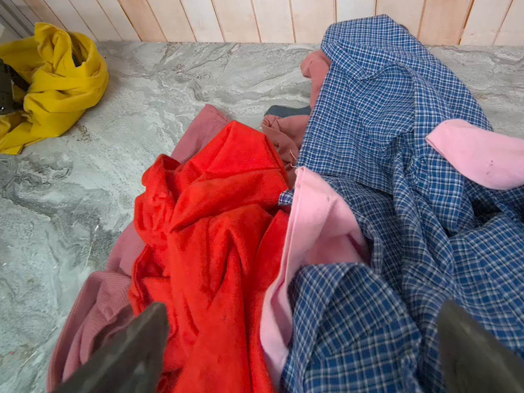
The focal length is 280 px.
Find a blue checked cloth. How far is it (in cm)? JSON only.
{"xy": [464, 242], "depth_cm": 20.2}
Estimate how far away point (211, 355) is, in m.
0.167
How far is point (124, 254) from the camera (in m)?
0.268
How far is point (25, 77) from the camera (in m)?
0.441
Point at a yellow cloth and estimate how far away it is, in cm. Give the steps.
Location: (67, 88)
Opposite edges: (29, 144), (56, 27)
Apparent size = sqrt((56 - 29)^2 + (144 - 27)^2) = 120 px
Real size: about 17.6 cm
Depth = focal length * real size / apparent size = 280 * 17.6 / 120 = 41.1 cm
